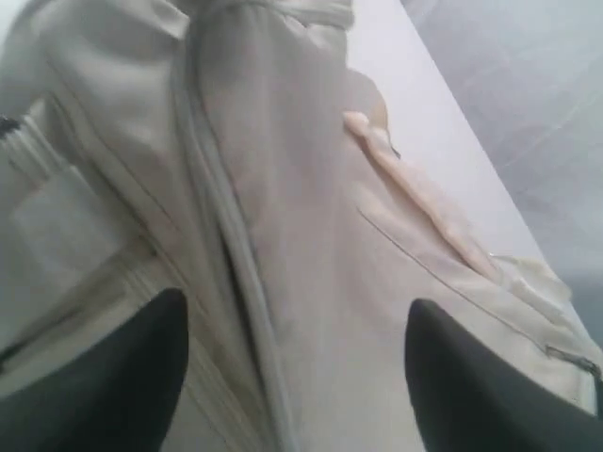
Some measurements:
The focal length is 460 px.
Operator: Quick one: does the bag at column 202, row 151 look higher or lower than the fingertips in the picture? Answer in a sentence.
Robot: In the picture, the bag at column 202, row 151 appears higher than the fingertips.
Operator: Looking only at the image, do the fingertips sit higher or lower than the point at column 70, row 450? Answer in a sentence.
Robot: The fingertips are higher in the image.
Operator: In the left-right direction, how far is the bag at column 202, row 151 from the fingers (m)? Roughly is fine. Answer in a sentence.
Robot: To line the gripper up with the bag at column 202, row 151, it needs to move 0.04 metres to the left.
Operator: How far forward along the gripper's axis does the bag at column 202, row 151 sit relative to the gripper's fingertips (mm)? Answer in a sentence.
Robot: For the fingertips to be even with the bag at column 202, row 151, the arm must advance 83 millimetres.
